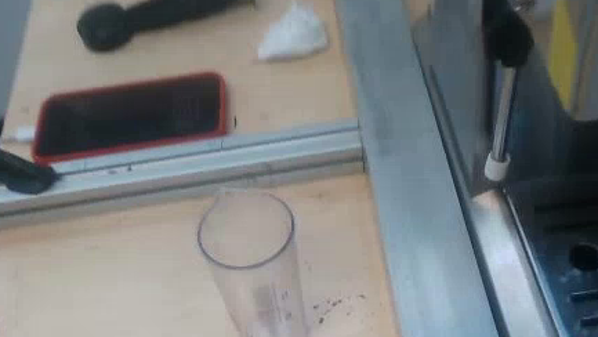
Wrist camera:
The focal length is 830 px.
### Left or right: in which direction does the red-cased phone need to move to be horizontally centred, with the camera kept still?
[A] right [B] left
A

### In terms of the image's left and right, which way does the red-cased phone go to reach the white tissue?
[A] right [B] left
A

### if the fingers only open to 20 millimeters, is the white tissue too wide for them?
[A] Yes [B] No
A

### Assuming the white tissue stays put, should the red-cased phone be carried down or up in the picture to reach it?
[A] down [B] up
B

